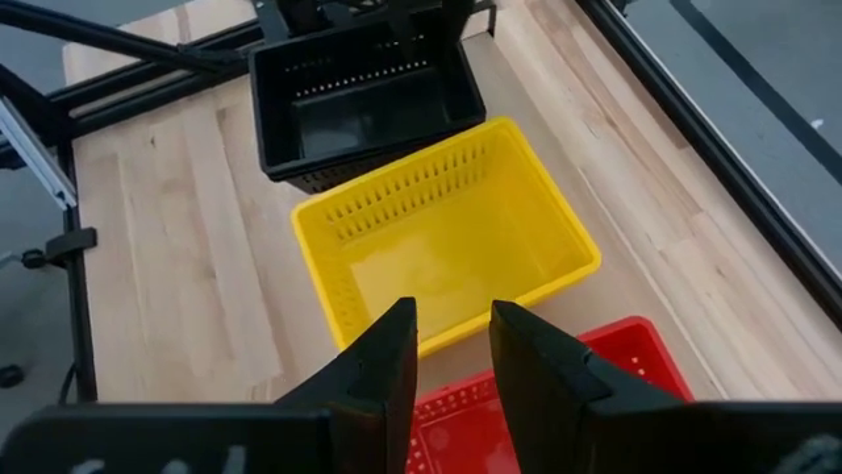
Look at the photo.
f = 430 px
For the yellow basket at column 451, row 229 versus the red basket at column 461, row 443 in the camera frame, the vertical direction is up.
the on-screen vertical direction for getting the black basket at column 355, row 105 to the yellow basket at column 451, row 229 is down
